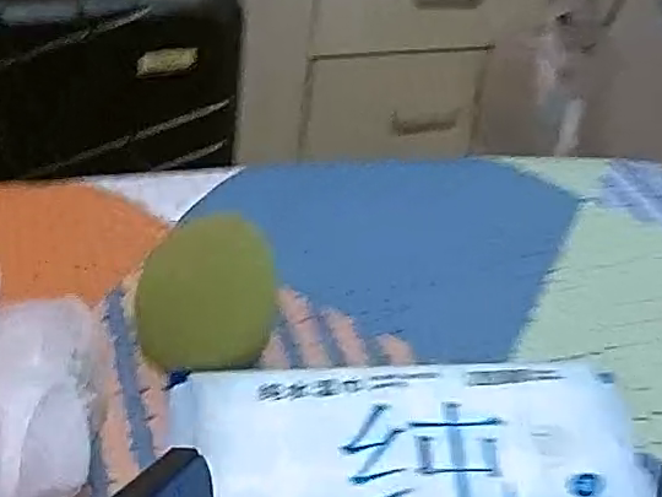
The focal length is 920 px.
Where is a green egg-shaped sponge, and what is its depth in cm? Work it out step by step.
Pixel: (204, 309)
Edge pixels: (201, 217), (209, 370)
Span in pixels = sqrt((209 - 201)^2 + (370 - 217)^2) = 153 px
Physical span ≈ 4.2 cm
Depth = focal length * physical span / span in pixels = 920 * 4.2 / 153 = 25.3 cm
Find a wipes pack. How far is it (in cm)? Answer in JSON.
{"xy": [482, 487], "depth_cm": 21.3}
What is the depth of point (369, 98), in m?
1.17
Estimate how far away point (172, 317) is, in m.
0.24
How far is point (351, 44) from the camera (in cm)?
110.9
